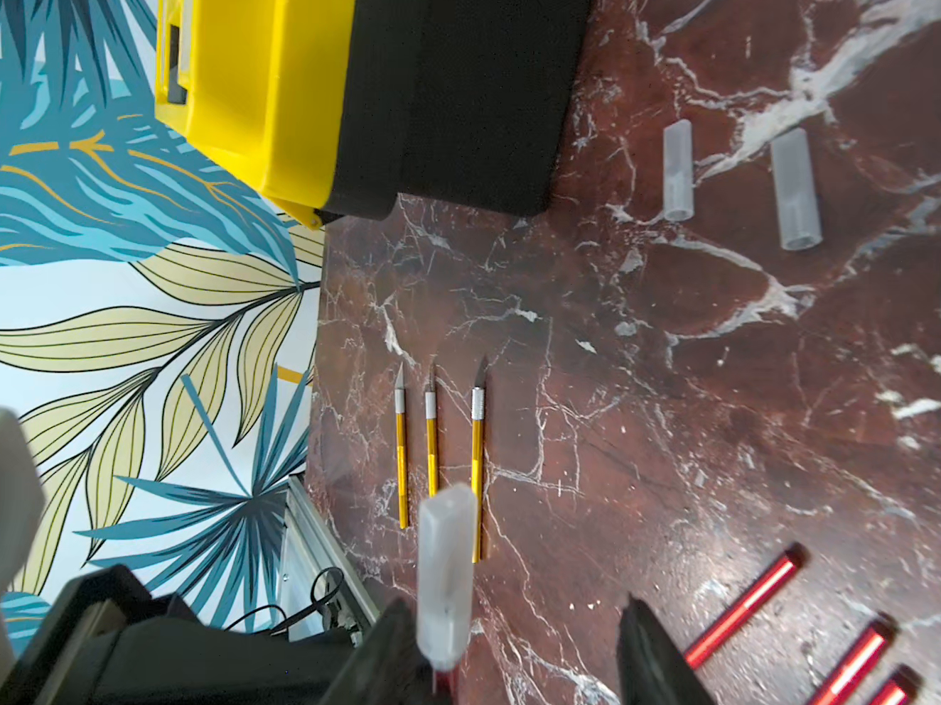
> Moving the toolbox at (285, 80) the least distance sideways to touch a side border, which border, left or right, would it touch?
left
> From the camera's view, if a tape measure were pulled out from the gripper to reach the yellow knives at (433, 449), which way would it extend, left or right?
left
